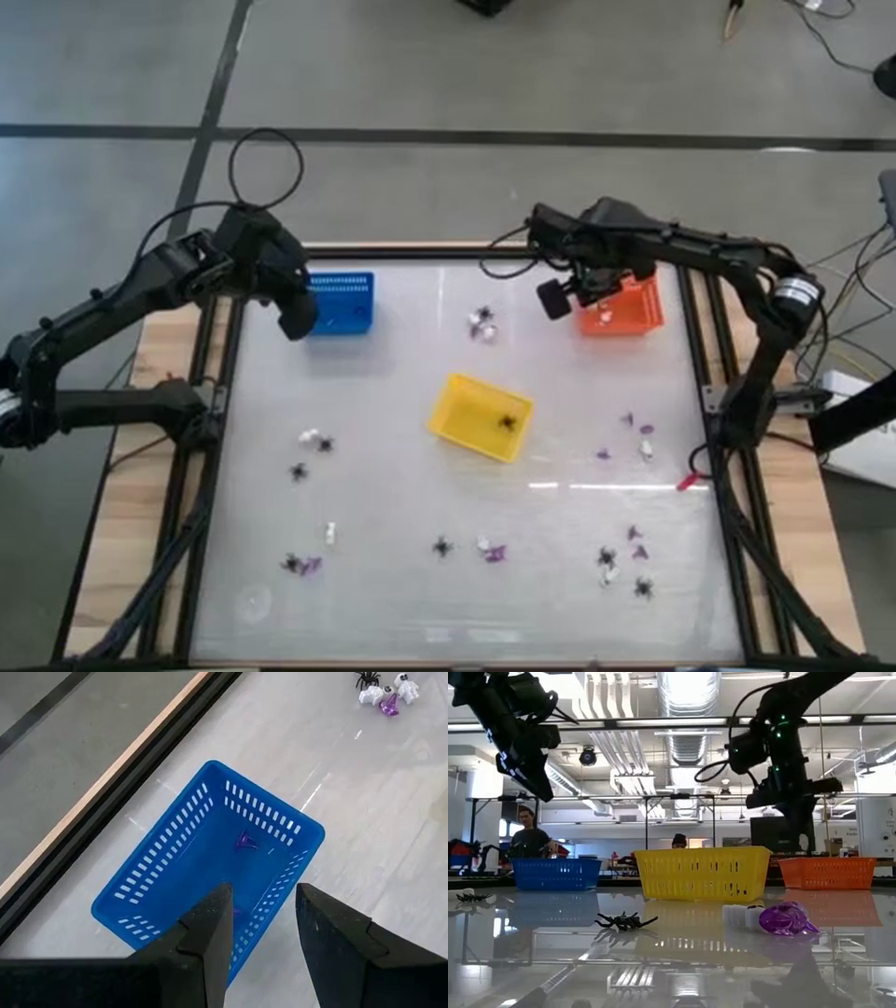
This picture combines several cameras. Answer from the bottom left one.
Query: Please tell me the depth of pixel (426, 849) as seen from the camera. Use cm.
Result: I'd estimate 27.5 cm.
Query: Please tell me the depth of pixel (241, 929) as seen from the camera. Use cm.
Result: I'd estimate 26.1 cm.
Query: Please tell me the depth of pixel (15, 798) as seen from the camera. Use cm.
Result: I'd estimate 128.2 cm.
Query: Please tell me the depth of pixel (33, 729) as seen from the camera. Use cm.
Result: I'd estimate 139.2 cm.
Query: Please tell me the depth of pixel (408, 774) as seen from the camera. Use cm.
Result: I'd estimate 29.9 cm.
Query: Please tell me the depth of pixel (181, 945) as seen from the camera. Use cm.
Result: I'd estimate 6.3 cm.
